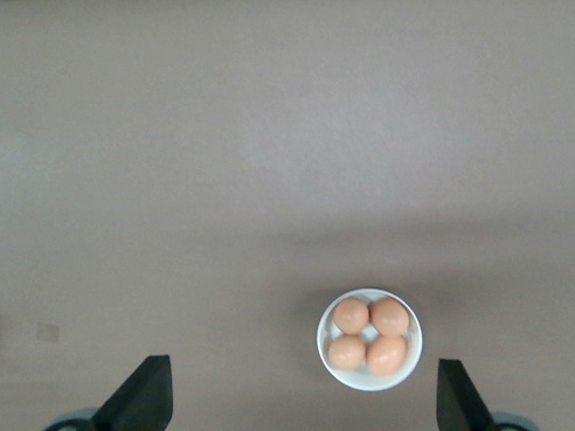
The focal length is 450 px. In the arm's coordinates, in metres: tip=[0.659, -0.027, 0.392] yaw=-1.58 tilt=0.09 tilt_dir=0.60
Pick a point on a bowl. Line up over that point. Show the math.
Bowl: pixel (360, 380)
Going straight down, the gripper lands at: (343, 239)
Offset right in the picture ≈ 0.019 m
Offset up in the picture ≈ -0.162 m
Picture right, in the arm's axes = (cos(yaw), sin(yaw)) = (cos(-1.58), sin(-1.58)) = (-0.009, -1.000)
Picture up, in the arm's axes = (-sin(yaw), cos(yaw)) = (1.000, -0.009)
Move = offset right × picture right + offset up × picture up = 0.019 × (-0.009, -1.000) + (-0.162) × (1.000, -0.009) = (-0.162, -0.018) m
Goal = tip + move = (0.659, -0.027) + (-0.162, -0.018) = (0.497, -0.045) m
Length of the move = √((-0.162)² + (-0.018)²) = 0.163 m
Already lined up (within 0.02 m)? 0.163 ≥ 0.02, so no
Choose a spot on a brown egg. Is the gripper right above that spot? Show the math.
Brown egg: pixel (386, 354)
Going straight down, the gripper lands at: (343, 239)
Offset right in the picture ≈ 0.049 m
Offset up in the picture ≈ -0.127 m
Picture right, in the arm's axes = (cos(yaw), sin(yaw)) = (cos(-1.58), sin(-1.58)) = (-0.009, -1.000)
Picture up, in the arm's axes = (-sin(yaw), cos(yaw)) = (1.000, -0.009)
Move = offset right × picture right + offset up × picture up = 0.049 × (-0.009, -1.000) + (-0.127) × (1.000, -0.009) = (-0.127, -0.048) m
Goal = tip + move = (0.659, -0.027) + (-0.127, -0.048) = (0.532, -0.075) m
Length of the move = √((-0.127)² + (-0.048)²) = 0.136 m
Lined up (within 0.02 m)? 0.136 ≥ 0.02, so no
